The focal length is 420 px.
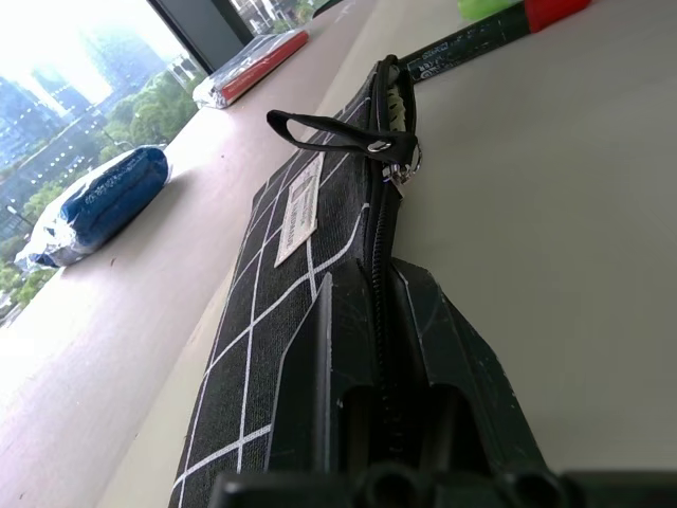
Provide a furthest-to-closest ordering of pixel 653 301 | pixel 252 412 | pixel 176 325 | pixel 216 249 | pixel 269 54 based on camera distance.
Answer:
pixel 269 54, pixel 216 249, pixel 176 325, pixel 252 412, pixel 653 301

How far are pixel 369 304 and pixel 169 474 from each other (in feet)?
0.441

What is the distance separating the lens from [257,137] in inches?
16.21

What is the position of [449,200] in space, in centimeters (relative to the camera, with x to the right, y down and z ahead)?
(4.4, -2.3, 16.9)

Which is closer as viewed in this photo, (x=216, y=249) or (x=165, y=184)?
(x=216, y=249)

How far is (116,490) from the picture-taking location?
0.570 ft

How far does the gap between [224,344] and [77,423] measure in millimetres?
136

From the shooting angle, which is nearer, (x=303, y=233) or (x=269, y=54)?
(x=303, y=233)

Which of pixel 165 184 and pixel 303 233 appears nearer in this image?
pixel 303 233

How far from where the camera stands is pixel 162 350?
23.2 centimetres

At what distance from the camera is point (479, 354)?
6.7 cm

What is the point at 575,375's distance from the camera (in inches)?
3.94

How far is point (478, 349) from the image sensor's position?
6.8cm

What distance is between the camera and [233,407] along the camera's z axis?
13.4 centimetres

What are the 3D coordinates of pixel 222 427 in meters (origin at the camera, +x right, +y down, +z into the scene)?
(-0.037, 0.054, 0.133)

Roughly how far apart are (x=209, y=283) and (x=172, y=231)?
13.9 cm

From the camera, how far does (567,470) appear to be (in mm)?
88

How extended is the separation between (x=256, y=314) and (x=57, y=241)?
1.324 feet

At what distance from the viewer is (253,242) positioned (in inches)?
8.38

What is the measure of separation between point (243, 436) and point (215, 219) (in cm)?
22.9

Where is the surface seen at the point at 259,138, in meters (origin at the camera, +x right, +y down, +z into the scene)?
(-0.077, -0.116, 0.407)

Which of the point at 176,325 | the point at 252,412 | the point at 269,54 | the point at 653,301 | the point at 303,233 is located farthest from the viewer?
the point at 269,54

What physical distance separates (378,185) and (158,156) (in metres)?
0.439
